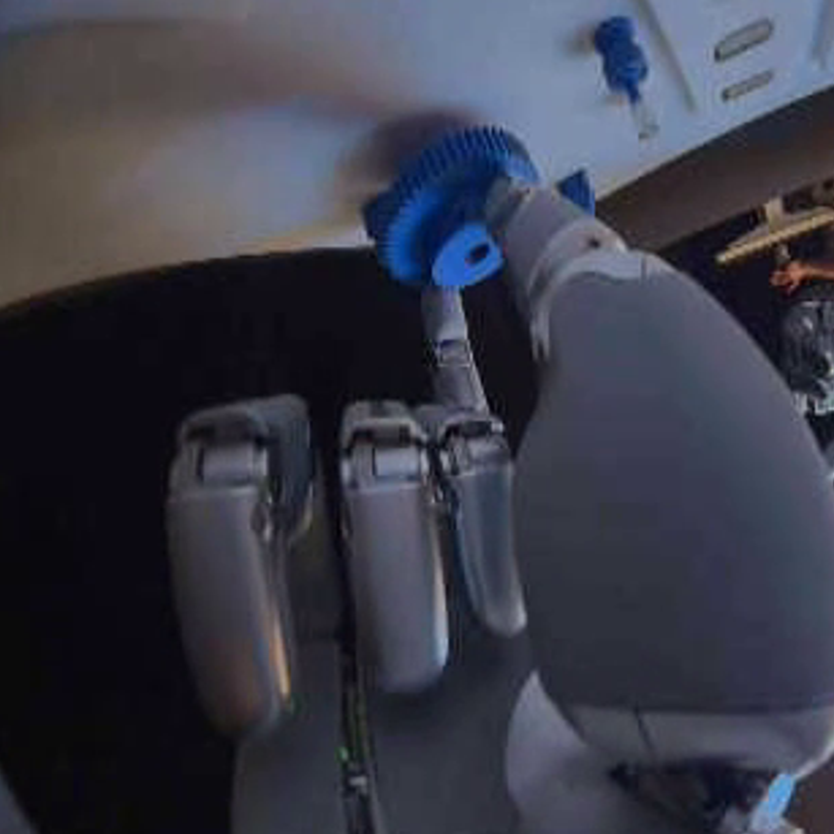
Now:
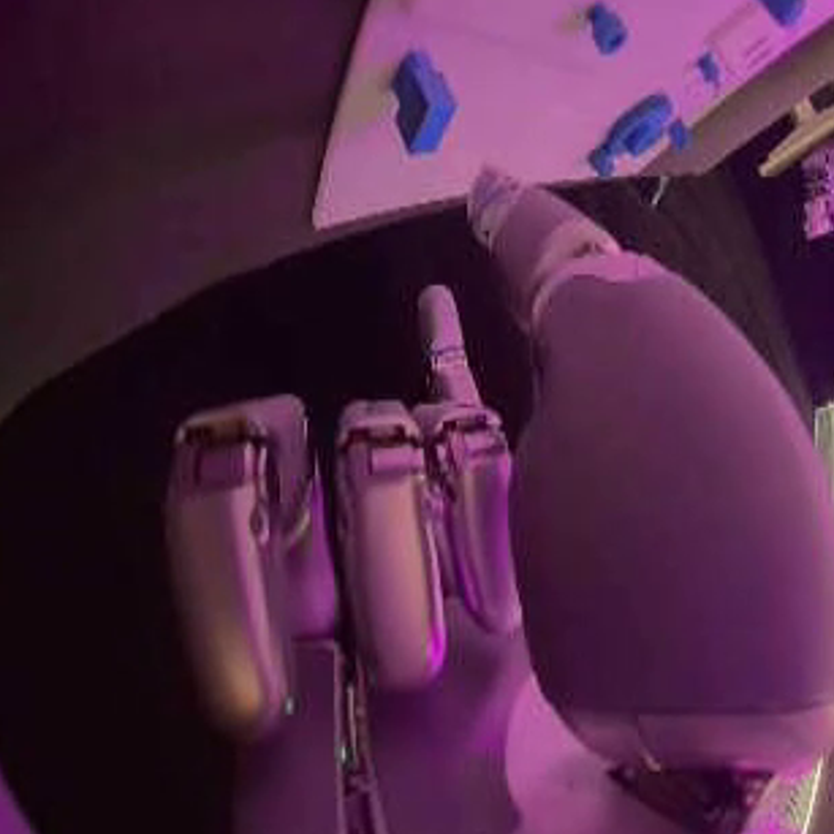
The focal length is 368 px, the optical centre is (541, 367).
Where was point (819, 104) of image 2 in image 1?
[790, 206]
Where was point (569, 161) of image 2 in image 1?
[317, 222]
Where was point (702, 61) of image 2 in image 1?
[604, 32]
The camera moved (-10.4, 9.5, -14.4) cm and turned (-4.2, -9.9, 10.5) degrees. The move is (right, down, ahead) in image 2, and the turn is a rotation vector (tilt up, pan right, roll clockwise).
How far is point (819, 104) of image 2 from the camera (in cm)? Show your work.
Match in image 1: (790, 206)
Lens distortion: too large to triangulate
Depth by eye ≈ 116.1 cm
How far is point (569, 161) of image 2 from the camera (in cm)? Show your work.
Match in image 1: (317, 222)
Lens distortion: too large to triangulate
Depth by eye ≈ 29.3 cm
